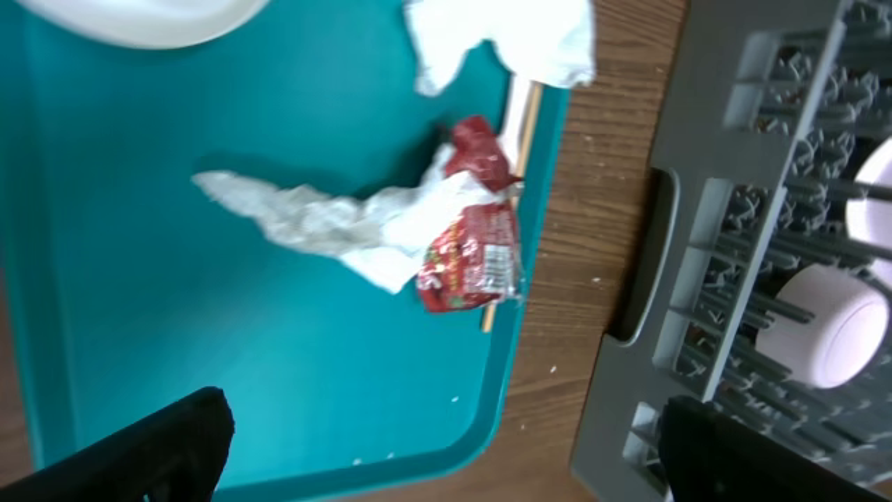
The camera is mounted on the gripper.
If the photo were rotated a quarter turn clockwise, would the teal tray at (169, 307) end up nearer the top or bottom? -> Top
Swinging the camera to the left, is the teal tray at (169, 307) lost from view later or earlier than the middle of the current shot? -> Later
